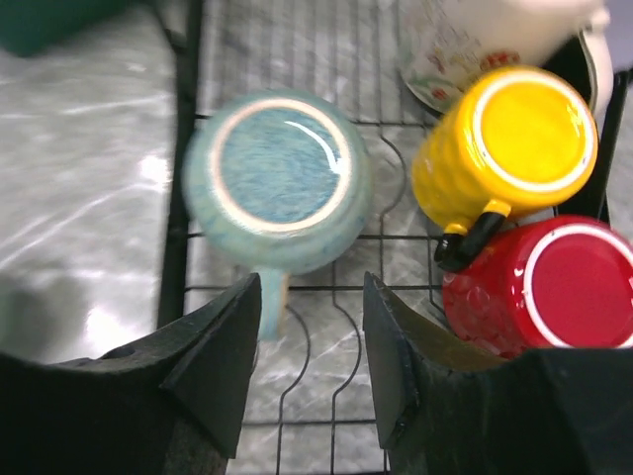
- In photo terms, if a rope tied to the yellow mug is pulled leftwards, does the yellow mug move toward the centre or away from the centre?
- toward the centre
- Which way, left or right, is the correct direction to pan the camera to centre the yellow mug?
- right
